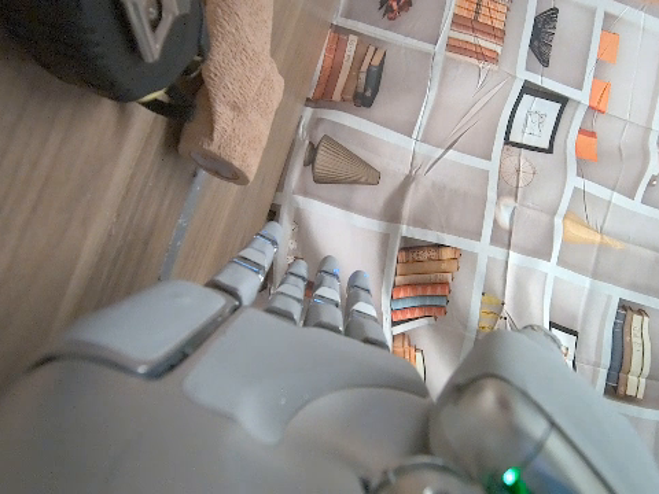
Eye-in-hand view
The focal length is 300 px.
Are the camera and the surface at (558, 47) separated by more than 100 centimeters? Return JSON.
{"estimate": false}

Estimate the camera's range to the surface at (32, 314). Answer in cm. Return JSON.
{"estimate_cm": 14.7}

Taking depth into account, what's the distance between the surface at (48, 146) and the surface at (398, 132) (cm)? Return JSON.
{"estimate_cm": 49.5}

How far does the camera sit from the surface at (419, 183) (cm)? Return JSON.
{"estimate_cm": 53.6}

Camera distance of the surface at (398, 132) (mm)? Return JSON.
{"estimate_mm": 540}

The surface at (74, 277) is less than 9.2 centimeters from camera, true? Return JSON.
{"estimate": false}

